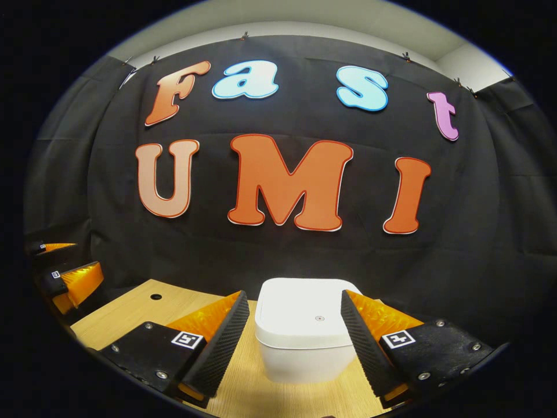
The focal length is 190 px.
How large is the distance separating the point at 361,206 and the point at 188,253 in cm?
64.0

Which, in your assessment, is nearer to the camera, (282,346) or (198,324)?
(198,324)

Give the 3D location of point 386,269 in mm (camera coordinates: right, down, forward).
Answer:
(406, 261, 581)

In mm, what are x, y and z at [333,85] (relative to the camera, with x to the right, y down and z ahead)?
(170, -472, 467)

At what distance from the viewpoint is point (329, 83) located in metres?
0.467

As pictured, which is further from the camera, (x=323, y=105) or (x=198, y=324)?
(x=323, y=105)

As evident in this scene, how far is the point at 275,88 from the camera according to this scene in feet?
1.584

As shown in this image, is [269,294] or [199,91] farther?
[199,91]

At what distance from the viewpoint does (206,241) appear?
0.612 m

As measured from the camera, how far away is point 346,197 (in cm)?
53.6

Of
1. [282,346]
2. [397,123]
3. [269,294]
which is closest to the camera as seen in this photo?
[282,346]

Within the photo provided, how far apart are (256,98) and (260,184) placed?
0.320 meters

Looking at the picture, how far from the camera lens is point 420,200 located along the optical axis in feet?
1.665

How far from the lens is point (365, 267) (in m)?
0.583

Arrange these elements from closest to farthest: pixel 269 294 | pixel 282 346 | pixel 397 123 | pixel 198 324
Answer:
pixel 198 324 < pixel 282 346 < pixel 269 294 < pixel 397 123

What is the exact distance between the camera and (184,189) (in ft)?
1.867

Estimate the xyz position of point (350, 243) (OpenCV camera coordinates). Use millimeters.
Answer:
(237, 129, 568)

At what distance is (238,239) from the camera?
599 mm

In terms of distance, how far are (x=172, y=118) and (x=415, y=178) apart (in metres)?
0.887

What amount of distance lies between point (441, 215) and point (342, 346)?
25.79 inches

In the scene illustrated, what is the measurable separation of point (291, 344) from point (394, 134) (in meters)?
0.680

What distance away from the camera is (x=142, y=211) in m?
0.595

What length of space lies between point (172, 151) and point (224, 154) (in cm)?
20.6
